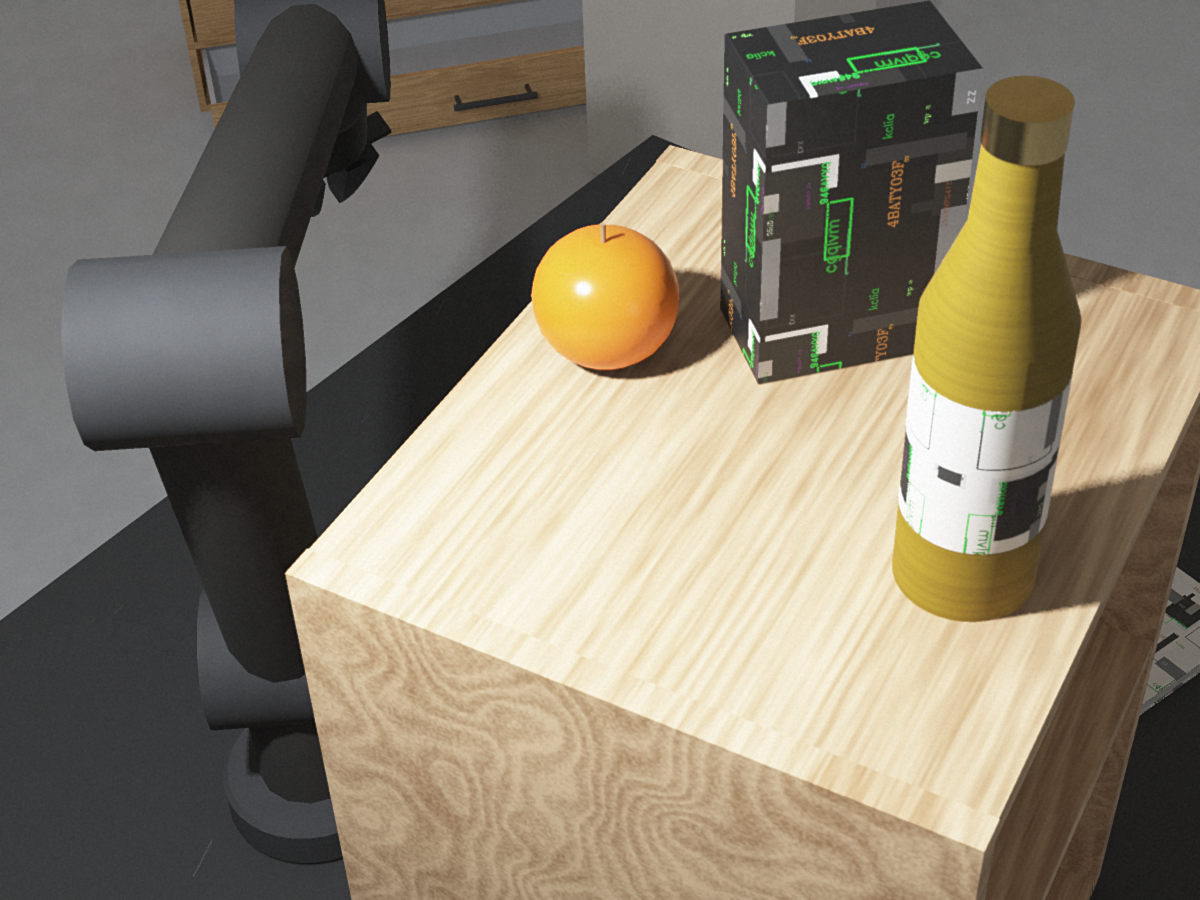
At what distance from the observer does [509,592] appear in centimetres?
80.7

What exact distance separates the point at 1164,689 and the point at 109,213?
6.572 ft

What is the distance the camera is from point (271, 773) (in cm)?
127.0

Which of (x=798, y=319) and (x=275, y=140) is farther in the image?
(x=275, y=140)

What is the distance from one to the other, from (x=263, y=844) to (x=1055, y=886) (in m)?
0.521

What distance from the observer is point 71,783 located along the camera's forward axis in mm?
1341

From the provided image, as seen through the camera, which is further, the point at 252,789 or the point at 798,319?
the point at 252,789

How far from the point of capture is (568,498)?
848mm

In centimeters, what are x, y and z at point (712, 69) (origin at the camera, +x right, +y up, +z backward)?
(15.7, 53.0, -266.8)

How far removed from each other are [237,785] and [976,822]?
2.299 feet

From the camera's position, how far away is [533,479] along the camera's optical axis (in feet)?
2.813

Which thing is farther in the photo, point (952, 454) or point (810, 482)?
point (810, 482)

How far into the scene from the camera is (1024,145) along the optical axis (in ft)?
2.126

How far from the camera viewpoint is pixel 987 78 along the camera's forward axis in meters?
3.123

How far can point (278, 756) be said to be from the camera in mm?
1248

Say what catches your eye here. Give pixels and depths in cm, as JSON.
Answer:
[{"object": "bottle", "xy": [991, 372], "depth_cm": 69.7}]

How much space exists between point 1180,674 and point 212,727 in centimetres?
67.7

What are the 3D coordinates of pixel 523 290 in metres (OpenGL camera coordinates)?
(-0.070, 0.145, -1.741)
